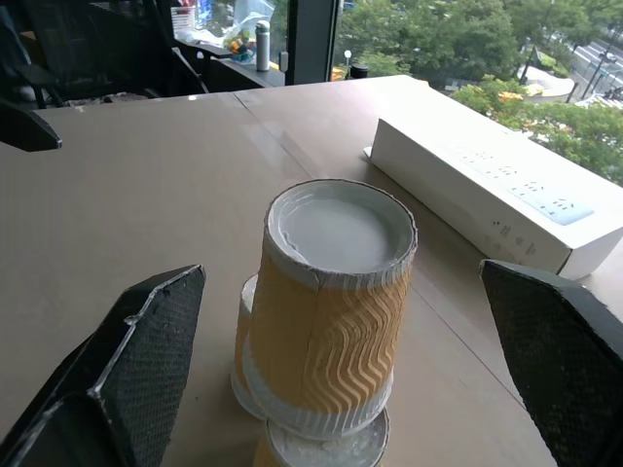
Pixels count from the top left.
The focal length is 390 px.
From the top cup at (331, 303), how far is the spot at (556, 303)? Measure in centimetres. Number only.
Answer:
5.9
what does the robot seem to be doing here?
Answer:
it looks like it's stacking paper cups into a little tower on the table.
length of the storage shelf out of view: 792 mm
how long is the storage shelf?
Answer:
792 mm
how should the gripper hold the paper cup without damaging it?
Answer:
squeeze it gently from both sides so the thin paper walls don't crush.
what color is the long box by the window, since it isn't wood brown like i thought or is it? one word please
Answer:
white
